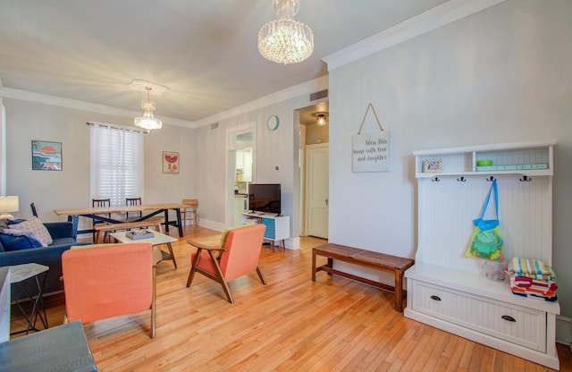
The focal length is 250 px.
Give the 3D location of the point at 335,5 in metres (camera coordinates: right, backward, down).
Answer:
(0.50, -2.53, -1.80)

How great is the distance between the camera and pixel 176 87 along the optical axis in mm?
4668

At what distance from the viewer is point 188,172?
741 centimetres

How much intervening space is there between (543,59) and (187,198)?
295 inches

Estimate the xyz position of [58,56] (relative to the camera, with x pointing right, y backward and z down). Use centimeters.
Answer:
(-319, -355, -181)

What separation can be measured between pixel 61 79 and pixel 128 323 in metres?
4.39

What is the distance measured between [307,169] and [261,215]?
6.24 ft

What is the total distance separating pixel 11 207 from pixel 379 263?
542 centimetres

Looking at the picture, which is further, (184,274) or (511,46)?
(184,274)

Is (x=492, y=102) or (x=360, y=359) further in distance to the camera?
(x=492, y=102)

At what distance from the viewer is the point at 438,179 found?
2.63m

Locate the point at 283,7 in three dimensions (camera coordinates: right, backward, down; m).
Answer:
(-0.02, -1.95, -1.37)

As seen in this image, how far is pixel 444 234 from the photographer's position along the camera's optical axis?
2.59 metres

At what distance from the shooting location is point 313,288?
3.10 metres

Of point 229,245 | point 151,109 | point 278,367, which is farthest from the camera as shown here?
point 151,109

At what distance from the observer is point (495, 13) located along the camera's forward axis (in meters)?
2.32

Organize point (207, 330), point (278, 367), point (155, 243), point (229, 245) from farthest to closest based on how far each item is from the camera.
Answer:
1. point (155, 243)
2. point (229, 245)
3. point (207, 330)
4. point (278, 367)

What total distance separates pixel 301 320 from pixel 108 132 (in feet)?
20.2

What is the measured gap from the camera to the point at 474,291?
209 cm

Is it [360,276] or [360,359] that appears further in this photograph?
[360,276]

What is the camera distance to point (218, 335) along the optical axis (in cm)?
216

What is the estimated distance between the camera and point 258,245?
3.05m

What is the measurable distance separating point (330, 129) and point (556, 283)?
8.95 feet
